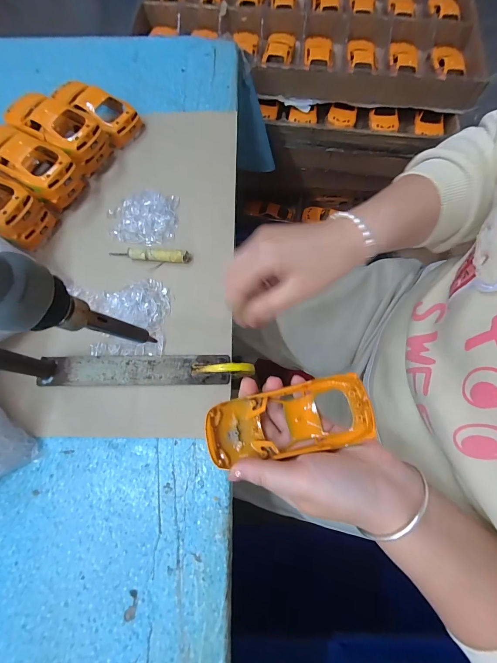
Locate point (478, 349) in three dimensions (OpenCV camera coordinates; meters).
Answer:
(0.170, 0.013, 0.219)

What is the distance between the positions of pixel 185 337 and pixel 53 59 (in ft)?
1.594

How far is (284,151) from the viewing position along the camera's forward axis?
0.601 meters

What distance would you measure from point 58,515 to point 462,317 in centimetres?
37.8

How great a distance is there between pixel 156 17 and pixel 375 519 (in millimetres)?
926

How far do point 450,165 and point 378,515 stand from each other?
0.306 metres

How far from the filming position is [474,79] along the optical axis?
515 millimetres

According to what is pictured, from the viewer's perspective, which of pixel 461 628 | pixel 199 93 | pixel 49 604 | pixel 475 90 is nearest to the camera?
pixel 461 628

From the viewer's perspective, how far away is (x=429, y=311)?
0.292 metres

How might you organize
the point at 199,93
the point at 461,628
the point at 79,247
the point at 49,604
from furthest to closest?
the point at 199,93
the point at 79,247
the point at 49,604
the point at 461,628

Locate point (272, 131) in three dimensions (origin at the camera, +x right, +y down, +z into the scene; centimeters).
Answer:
(4.6, -38.3, 56.9)

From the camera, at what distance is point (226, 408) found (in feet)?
0.834

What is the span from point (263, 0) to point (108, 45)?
0.387m

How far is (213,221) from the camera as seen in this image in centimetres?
33.9

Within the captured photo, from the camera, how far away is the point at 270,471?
0.211 m

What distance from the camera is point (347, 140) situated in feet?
1.857

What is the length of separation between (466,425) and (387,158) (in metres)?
0.565

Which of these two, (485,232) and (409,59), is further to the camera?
(409,59)

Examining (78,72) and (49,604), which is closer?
(49,604)

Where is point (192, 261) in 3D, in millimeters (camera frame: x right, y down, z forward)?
(-63, -79, 331)

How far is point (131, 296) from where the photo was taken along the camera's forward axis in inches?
12.06

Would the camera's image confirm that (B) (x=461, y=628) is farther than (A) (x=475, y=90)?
No

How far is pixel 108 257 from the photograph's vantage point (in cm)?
33.7
